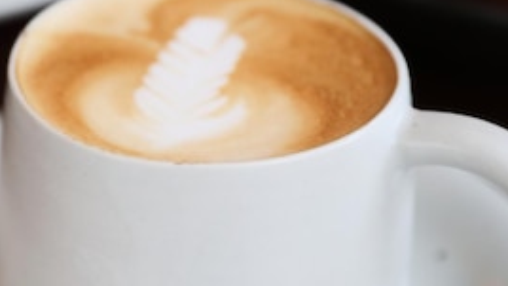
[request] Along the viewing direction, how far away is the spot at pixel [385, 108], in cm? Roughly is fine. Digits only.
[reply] 50
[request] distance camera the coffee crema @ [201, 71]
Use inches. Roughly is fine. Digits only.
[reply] 20
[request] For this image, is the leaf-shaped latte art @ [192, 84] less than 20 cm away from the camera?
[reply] no
